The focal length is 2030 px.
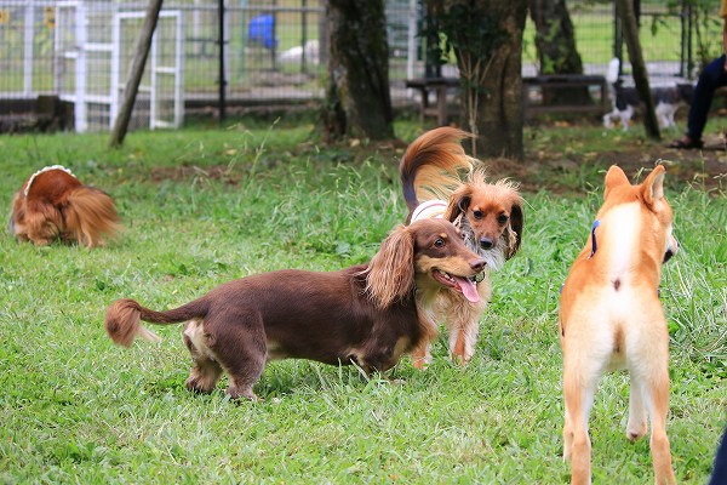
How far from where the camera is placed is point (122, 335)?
8127mm

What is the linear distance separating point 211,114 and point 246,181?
1216 centimetres

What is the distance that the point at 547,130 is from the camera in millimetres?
27441

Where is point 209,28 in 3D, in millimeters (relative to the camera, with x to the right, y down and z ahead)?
(-2289, -3169, 30103)

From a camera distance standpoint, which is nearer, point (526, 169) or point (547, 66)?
point (526, 169)

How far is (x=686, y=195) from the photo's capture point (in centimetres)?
1380

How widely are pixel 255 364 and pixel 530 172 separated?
966 cm

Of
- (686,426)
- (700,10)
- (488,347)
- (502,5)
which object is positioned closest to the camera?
(686,426)

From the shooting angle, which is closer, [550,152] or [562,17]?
[550,152]

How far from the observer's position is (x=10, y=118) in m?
27.4

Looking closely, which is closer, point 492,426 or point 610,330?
point 610,330

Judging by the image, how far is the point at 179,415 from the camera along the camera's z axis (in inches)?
317

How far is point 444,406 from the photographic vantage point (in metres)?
8.16

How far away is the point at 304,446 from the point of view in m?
7.48

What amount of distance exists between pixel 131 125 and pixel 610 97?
750 centimetres

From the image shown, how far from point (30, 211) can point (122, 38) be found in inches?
533

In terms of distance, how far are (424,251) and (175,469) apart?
233 cm

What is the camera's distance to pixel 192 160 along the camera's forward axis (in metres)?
21.1

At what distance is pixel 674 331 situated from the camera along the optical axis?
9.47 meters

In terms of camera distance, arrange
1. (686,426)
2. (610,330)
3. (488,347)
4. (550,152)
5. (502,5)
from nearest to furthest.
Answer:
(610,330), (686,426), (488,347), (502,5), (550,152)

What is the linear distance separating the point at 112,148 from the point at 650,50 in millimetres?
16109

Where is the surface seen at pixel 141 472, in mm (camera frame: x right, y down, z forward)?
(-763, 788, 6973)

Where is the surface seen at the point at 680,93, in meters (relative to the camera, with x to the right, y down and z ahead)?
(4.45, -2.08, 28.52)
